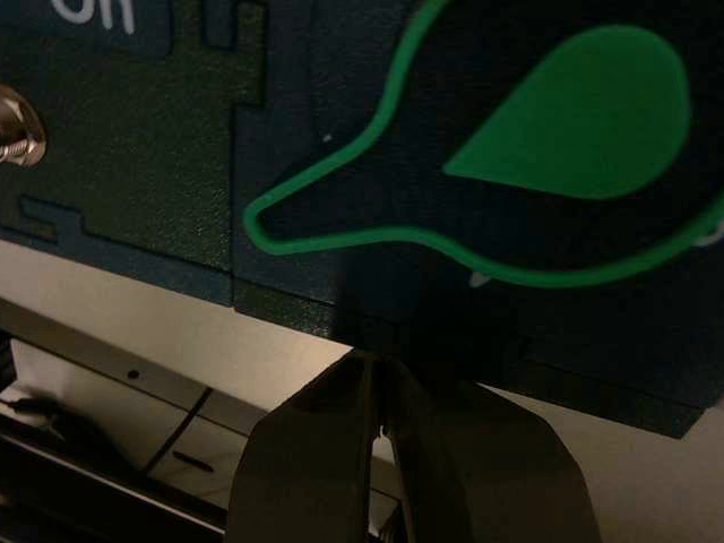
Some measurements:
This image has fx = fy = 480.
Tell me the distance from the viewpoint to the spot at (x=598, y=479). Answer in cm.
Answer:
approx. 23.3 cm
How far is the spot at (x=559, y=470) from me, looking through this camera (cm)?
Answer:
approx. 7.1 cm
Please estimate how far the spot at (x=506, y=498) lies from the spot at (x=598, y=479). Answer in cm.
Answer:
approx. 20.0 cm
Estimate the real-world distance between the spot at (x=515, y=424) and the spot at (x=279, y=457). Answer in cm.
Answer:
approx. 4.0 cm
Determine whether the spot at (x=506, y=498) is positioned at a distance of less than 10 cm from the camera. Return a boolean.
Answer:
true
